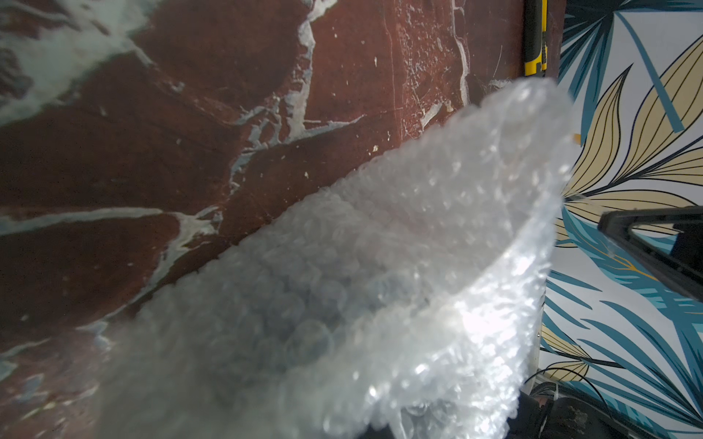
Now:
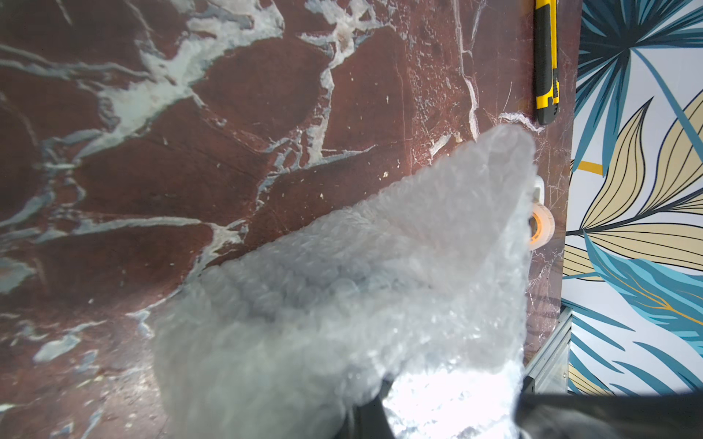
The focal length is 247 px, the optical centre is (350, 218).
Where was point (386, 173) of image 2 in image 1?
[375, 148]
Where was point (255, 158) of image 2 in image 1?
[225, 131]
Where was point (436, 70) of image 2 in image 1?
[427, 29]
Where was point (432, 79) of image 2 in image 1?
[423, 39]
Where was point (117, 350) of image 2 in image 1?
[70, 370]
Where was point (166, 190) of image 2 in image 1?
[112, 174]
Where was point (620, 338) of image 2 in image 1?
[588, 298]
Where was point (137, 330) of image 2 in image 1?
[94, 345]
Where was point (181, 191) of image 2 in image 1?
[133, 175]
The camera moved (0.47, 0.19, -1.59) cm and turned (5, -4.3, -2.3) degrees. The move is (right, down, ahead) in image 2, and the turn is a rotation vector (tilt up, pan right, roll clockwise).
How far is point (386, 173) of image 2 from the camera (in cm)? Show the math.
In image 1: (375, 148)
Lens distortion: small
Corrected for the turn = (375, 148) rotated by (-5, 4.3, 2.3) degrees = (396, 172)
Parallax in x = 396 − 386 = 10 px
Pixels from centre = 396 − 350 = 46 px
Depth = (focal length × move right − pixels from centre × move ahead) ÷ parallax = (247 × 0.47 − 46 × (-1.59)) ÷ 10 = (116.09 − (-73.14)) ÷ 10 = 189.23 ÷ 10 = 18.9 cm
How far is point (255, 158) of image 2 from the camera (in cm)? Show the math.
In image 1: (225, 131)
Lens distortion: small
Corrected for the turn = (225, 131) rotated by (-5, 4.3, 2.3) degrees = (253, 153)
Parallax in y = 153 − 158 = -5 px, too small to triangulate
Depth by eye ≈ 13.5 cm
